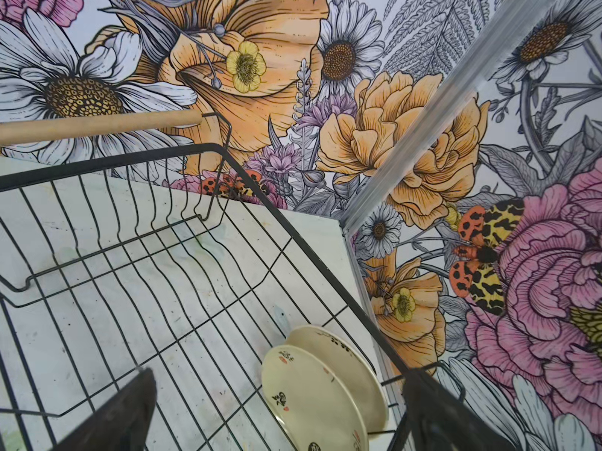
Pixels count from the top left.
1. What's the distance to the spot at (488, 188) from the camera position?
41.4 centimetres
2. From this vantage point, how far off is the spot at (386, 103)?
48.2 centimetres
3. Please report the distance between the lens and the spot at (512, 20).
40.1 centimetres
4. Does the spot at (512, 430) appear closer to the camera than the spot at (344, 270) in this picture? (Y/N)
Y
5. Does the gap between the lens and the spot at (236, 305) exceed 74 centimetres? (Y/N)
N
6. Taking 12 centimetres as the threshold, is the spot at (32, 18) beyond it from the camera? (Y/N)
Y
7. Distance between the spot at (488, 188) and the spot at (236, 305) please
43.2 centimetres
